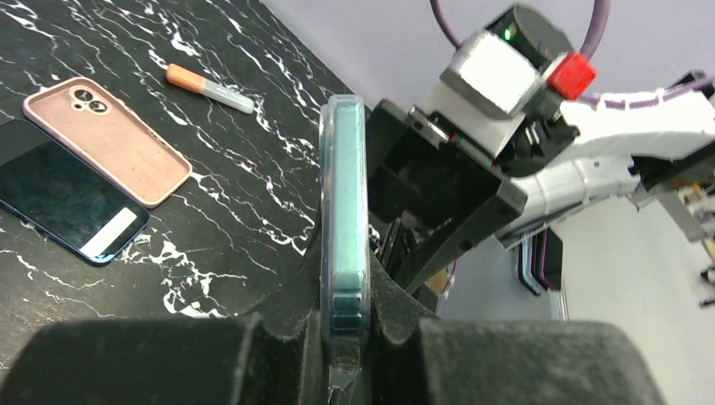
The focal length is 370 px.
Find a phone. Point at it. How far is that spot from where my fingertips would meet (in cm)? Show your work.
Where the fingertips would meet: at (345, 249), depth ~ 14.9 cm
Phone: at (56, 191), depth ~ 32.7 cm
Ahead = object depth - fingertip depth = 32.7 - 14.9 = 17.8 cm
Right of the fingertips ~ -26.6 cm
Down from the fingertips ~ -3.0 cm
Distance = sqrt(ahead**2 + right**2 + down**2) = sqrt(17.8**2 + (-26.6)**2 + (-3.0)**2) = 32.1 cm
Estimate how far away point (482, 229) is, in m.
0.228
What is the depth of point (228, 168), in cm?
46.6
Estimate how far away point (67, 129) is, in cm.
35.7
